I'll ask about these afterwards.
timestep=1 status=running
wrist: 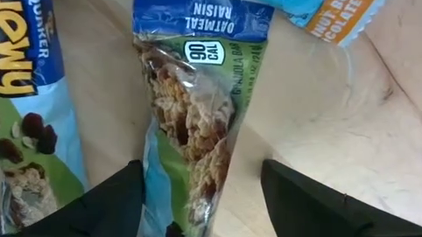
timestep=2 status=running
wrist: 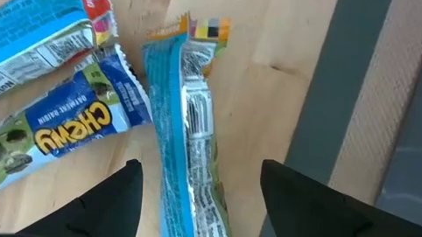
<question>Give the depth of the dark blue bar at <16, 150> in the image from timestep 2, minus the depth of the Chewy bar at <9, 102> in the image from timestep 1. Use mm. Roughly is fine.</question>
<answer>44 millimeters</answer>
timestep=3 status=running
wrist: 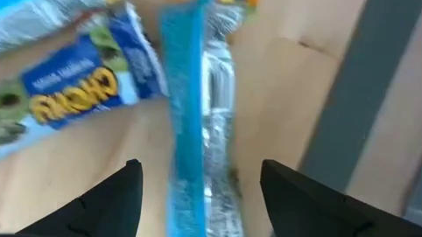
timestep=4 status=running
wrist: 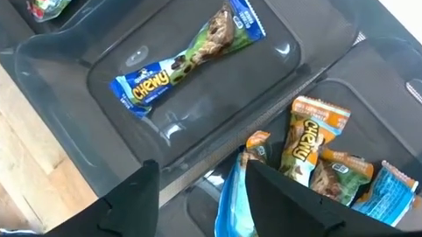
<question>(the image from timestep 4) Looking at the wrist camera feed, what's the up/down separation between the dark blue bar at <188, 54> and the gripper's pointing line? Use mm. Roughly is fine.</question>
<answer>30 millimeters up</answer>
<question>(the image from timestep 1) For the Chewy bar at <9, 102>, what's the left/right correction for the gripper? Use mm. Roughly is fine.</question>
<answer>57 millimeters left</answer>
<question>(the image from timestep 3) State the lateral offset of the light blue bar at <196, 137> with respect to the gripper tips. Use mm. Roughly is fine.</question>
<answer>5 millimeters left</answer>
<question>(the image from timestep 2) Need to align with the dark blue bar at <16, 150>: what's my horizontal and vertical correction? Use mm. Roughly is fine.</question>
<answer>81 millimeters left / 3 millimeters up</answer>
